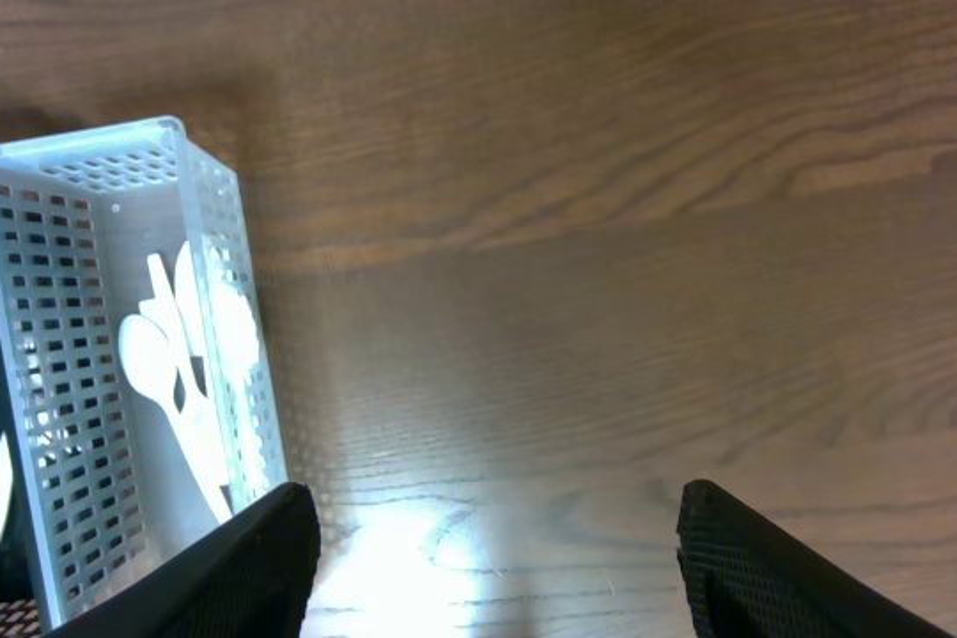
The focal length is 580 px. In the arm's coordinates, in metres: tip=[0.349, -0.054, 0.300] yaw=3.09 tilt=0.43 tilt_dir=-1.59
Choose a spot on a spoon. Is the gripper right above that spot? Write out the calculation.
Spoon: pixel (144, 346)
Spot straight below the gripper: (494, 366)
Error right in the picture ~ -0.245 m
Error up in the picture ~ 0.012 m
Picture right, in the arm's axes = (cos(yaw), sin(yaw)) = (cos(3.09), sin(3.09)) = (-0.999, 0.052)
Picture up, in the arm's axes = (-sin(yaw), cos(yaw)) = (-0.052, -0.999)
Move = error right * picture right + error up * picture up = -0.245 * (-0.999, 0.052) + 0.012 * (-0.052, -0.999) = (0.244, -0.025) m
New position = tip + move = (0.349, -0.054) + (0.244, -0.025) = (0.593, -0.079) m
Distance to move = sqrt(0.244**2 + (-0.025)**2) = 0.245 m
Lined up (within 0.02 m)? 0.245 >= 0.02, so no
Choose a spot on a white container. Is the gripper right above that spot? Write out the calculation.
White container: pixel (96, 195)
Spot straight below the gripper: (494, 366)
Error right in the picture ~ -0.276 m
Error up in the picture ~ 0.117 m
Picture right, in the arm's axes = (cos(yaw), sin(yaw)) = (cos(3.09), sin(3.09)) = (-0.999, 0.052)
Picture up, in the arm's axes = (-sin(yaw), cos(yaw)) = (-0.052, -0.999)
Move = error right * picture right + error up * picture up = -0.276 * (-0.999, 0.052) + 0.117 * (-0.052, -0.999) = (0.270, -0.131) m
New position = tip + move = (0.349, -0.054) + (0.270, -0.131) = (0.619, -0.185) m
Distance to move = sqrt(0.270**2 + (-0.131)**2) = 0.300 m
Lined up (within 0.02 m)? 0.300 >= 0.02, so no
